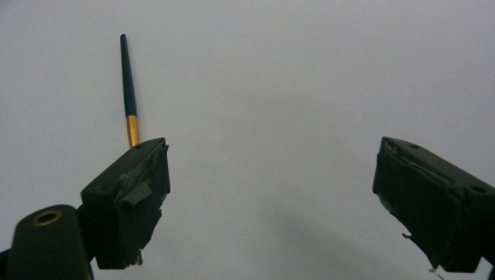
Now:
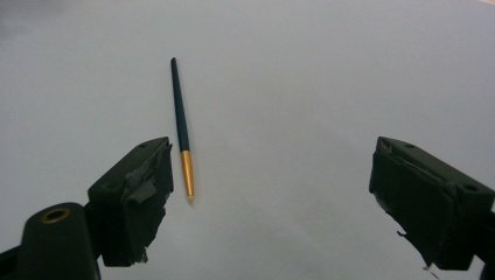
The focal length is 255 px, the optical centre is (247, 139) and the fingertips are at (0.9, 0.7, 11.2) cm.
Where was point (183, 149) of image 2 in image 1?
[129, 114]
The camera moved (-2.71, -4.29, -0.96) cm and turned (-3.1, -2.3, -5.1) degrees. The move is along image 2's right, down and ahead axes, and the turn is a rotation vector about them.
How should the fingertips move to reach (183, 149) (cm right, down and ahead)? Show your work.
Match in image 1: (129, 114)
Lens distortion: small
With the camera's turn undone = (129, 114) rotated by (3.1, 2.3, 5.1) degrees = (144, 91)
Parallax in y = 91 - 149 = -58 px
Pixels from centre = 91 - 139 = -48 px
Depth = (focal length * move down - pixels from centre * move ahead) / parallax = (255 * (-4.29) - (-48) * (-0.96)) / (-58) = (-1093.95 - 46.08) / (-58) = -1140.03 / (-58) = 19.7 cm
Right of the camera = (x - centre x) * depth / focal length = (183 - 247) * 19.7 / 255 = -4.9 cm
Down from the camera = (y - centre y) * depth / focal length = (149 - 139) * 19.7 / 255 = 0.8 cm
From the fingertips = (right, down, depth) - fingertips = (-4.9, 0.8, 19.7) - (0.9, 0.7, 11.2) = (-5.8, 0.1, 8.5) cm
Between the fingers? no
